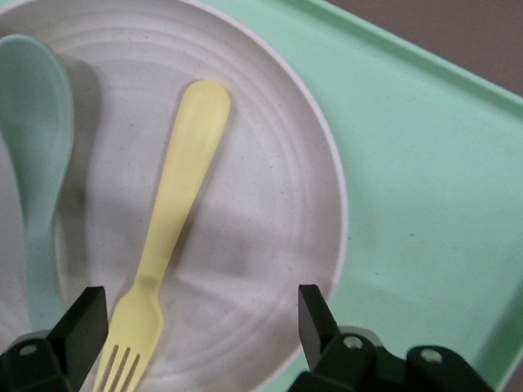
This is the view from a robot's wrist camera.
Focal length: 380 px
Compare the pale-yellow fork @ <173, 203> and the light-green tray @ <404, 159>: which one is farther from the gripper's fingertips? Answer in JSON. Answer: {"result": "light-green tray"}
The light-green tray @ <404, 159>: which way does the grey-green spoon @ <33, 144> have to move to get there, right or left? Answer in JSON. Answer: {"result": "right"}
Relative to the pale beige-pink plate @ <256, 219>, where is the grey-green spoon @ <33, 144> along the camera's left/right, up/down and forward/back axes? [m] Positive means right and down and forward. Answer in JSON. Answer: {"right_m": -0.102, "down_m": -0.036, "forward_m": -0.015}
